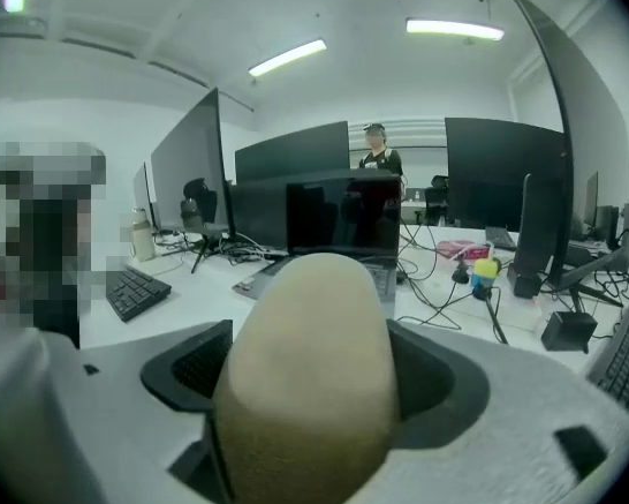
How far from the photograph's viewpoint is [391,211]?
0.382m

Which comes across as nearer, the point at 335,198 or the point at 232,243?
the point at 335,198

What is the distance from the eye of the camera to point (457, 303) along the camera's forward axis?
0.865ft

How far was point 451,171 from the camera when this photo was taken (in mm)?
497

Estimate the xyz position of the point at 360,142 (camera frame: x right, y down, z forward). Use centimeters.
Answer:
(87.9, -203.5, 286.4)

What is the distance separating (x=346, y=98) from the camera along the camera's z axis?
2505 millimetres

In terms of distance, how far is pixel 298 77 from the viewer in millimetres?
2464

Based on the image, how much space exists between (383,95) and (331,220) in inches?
132.64

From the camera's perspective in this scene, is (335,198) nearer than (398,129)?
Yes

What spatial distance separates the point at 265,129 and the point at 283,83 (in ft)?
3.628

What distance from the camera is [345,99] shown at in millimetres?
2518

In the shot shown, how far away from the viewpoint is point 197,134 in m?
0.333

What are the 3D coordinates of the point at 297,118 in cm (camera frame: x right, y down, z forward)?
(-31.5, -274.9, 299.0)

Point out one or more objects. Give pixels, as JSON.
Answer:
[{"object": "glasses case", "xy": [309, 380]}]

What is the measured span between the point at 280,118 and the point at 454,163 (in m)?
3.898

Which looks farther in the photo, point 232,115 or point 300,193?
point 232,115

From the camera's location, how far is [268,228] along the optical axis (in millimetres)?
570

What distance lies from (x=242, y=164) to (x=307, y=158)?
14.71 inches
